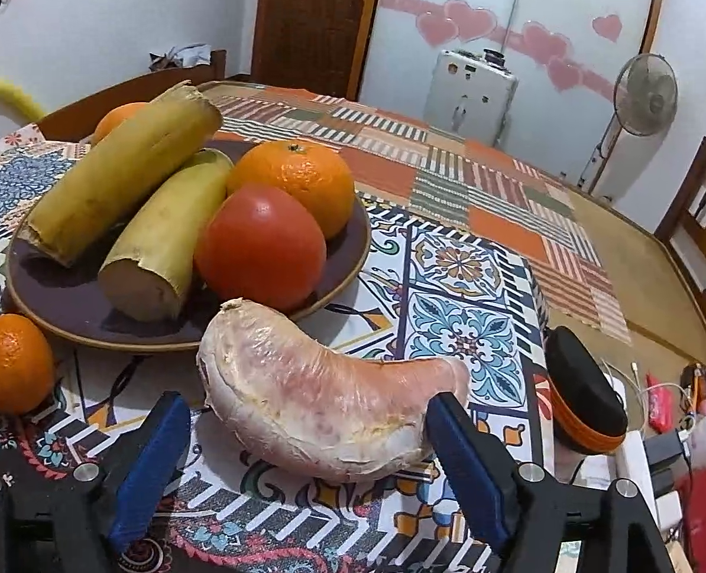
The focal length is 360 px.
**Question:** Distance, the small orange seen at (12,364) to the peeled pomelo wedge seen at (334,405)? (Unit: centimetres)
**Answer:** 10.9 centimetres.

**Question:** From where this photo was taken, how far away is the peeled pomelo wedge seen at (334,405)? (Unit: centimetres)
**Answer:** 10.7 centimetres.

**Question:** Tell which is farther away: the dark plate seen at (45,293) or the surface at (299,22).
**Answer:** The surface at (299,22).

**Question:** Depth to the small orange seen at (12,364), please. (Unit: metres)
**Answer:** 0.078 metres.

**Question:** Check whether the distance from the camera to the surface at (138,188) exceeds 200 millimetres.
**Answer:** No.

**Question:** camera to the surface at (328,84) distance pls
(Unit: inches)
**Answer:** 95.0 inches.

